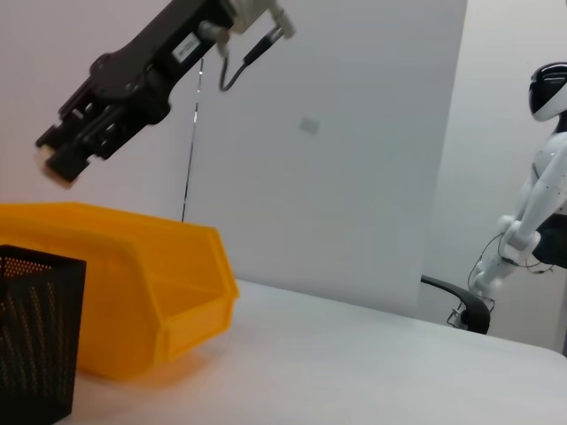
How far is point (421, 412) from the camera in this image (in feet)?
1.524

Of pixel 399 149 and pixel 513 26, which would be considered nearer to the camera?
pixel 399 149

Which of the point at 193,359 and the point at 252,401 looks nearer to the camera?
the point at 252,401

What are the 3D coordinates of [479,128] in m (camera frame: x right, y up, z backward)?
(0.879, 0.374, -2.365)

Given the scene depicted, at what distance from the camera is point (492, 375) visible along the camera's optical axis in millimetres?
583

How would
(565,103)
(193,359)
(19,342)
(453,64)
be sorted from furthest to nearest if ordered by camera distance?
(565,103) > (453,64) > (193,359) > (19,342)

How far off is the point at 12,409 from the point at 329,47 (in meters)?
0.676

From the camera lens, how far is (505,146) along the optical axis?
92.12 inches

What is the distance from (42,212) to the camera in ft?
1.817

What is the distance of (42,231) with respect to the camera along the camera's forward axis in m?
0.441

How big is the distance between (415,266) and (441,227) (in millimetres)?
1702

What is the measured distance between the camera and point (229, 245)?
2.944ft

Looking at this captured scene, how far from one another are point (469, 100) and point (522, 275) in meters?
0.785

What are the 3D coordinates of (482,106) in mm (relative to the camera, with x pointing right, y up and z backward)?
(888, 468, -2359)

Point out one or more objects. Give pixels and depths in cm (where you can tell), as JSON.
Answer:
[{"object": "pen holder", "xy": [35, 336], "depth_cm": 33.5}, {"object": "eraser", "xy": [49, 163]}, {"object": "chair", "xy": [476, 312], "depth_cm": 124.9}, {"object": "trash can", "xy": [134, 302], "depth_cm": 41.8}]

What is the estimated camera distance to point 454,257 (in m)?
2.422

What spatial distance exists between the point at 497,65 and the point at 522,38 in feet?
0.461

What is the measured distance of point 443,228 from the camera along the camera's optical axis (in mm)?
2428
